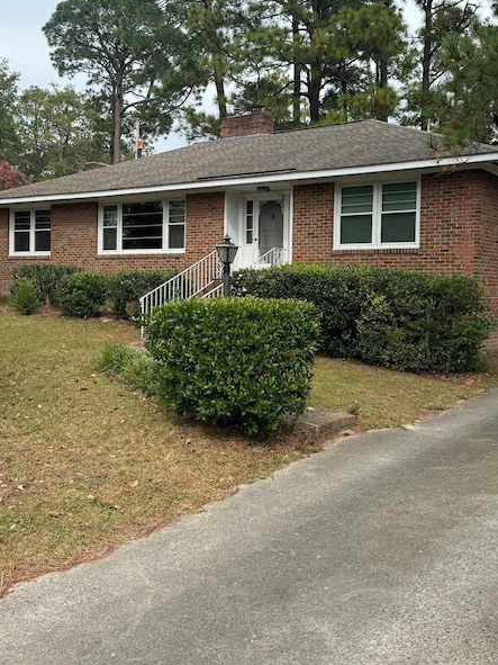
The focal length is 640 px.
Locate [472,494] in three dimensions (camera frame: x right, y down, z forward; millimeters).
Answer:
(1714, 1234, 5015)

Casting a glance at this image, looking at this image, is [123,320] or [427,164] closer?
[427,164]

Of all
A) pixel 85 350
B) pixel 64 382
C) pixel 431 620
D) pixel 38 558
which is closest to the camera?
pixel 431 620

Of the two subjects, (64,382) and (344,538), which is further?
(64,382)

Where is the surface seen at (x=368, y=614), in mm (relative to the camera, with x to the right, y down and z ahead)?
(585, 1379, 3252)

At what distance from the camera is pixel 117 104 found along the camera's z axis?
124ft

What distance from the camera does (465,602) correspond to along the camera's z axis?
3.37 metres

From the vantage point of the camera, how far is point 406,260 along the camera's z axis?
40.3 feet

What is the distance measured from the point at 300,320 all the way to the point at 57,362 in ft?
14.5

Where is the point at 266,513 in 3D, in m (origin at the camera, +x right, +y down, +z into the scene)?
(0.13, 1.28, 4.68)

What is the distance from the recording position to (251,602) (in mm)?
3397

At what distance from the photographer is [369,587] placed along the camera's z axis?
3530mm

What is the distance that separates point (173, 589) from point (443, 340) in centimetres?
755

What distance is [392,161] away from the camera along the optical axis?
1178 centimetres

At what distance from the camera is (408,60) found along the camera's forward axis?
26550 millimetres

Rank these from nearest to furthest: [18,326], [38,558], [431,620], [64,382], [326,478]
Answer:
[431,620] < [38,558] < [326,478] < [64,382] < [18,326]

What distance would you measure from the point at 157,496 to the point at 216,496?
443 mm

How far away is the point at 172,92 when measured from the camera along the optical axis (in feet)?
107

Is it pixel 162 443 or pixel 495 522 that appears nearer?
pixel 495 522

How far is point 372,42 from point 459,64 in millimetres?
16313

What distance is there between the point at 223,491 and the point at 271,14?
2748cm

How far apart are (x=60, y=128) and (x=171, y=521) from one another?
38533mm

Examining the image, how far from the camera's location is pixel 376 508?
15.6ft
